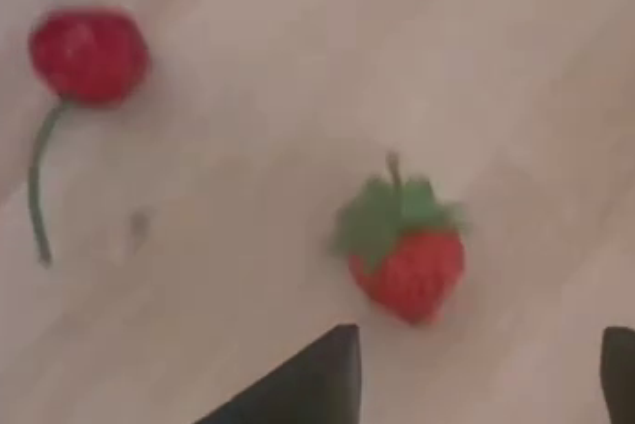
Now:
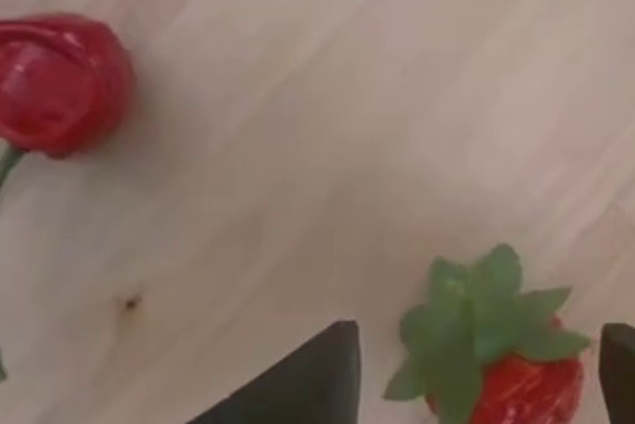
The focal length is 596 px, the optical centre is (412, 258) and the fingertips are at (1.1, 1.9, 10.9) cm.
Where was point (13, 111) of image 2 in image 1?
[68, 69]
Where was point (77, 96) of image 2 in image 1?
[113, 62]
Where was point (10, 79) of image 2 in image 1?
[66, 49]
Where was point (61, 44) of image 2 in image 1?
[102, 27]
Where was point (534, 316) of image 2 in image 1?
[440, 219]
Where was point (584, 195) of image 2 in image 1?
[478, 143]
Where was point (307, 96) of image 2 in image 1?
[271, 72]
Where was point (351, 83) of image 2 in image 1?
[303, 63]
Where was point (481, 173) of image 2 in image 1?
[400, 126]
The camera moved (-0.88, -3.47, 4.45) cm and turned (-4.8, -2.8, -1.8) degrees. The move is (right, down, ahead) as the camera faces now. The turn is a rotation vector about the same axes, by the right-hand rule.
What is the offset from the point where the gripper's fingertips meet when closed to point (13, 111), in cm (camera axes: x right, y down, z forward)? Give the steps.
In image 1: (68, 69)
Lens distortion: small
With the camera's turn undone = (68, 69) rotated by (4.8, 2.8, 1.8) degrees = (103, 8)
Parallax in y = 8 − 111 = -103 px
Pixels from centre = 8 − 258 = -250 px
Depth = (focal length × move down − pixels from centre × move ahead) ÷ parallax = (596 × (-3.47) − (-250) × 4.45) ÷ (-103) = (-2068.12 − (-1112.5)) ÷ (-103) = -955.62 ÷ (-103) = 9.3 cm
Right of the camera = (x − centre x) × depth ÷ focal length = (13 − 412) × 9.3 ÷ 596 = -6.2 cm
Down from the camera = (y − centre y) × depth ÷ focal length = (111 − 258) × 9.3 ÷ 596 = -2.3 cm
Offset = (right, down, depth) − fingertips = (-6.2, -2.3, 9.3) − (1.1, 1.9, 10.9) = (-7.3, -4.2, -1.6) cm
Between the fingers? no
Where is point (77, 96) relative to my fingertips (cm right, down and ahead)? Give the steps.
In image 1: (113, 62)
Lens distortion: small
With the camera's turn undone = (113, 62) rotated by (4.8, 2.8, 1.8) degrees = (147, 1)
Parallax in y = 1 − 96 = -95 px
Pixels from centre = 1 − 258 = -257 px
Depth = (focal length × move down − pixels from centre × move ahead) ÷ parallax = (596 × (-3.47) − (-257) × 4.45) ÷ (-95) = (-2068.12 − (-1143.65)) ÷ (-95) = -924.47 ÷ (-95) = 9.7 cm
Right of the camera = (x − centre x) × depth ÷ focal length = (77 − 412) × 9.7 ÷ 596 = -5.5 cm
Down from the camera = (y − centre y) × depth ÷ focal length = (96 − 258) × 9.7 ÷ 596 = -2.6 cm
Offset = (right, down, depth) − fingertips = (-5.5, -2.6, 9.7) − (1.1, 1.9, 10.9) = (-6.6, -4.5, -1.2) cm
Between the fingers? no
